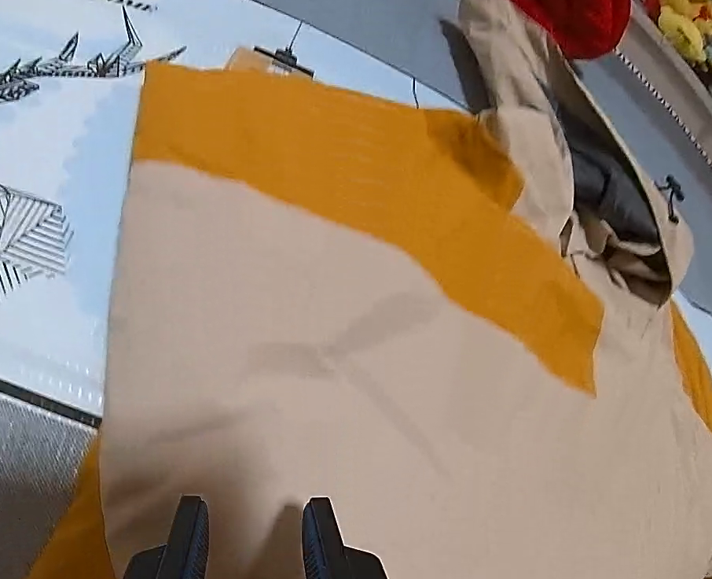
How far off is point (130, 357) from whoever took this picture (cm)? about 13.9 cm
Find the jacket. Give the pixel, then the depth in cm. (338, 355), 16.9 cm
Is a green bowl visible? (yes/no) no
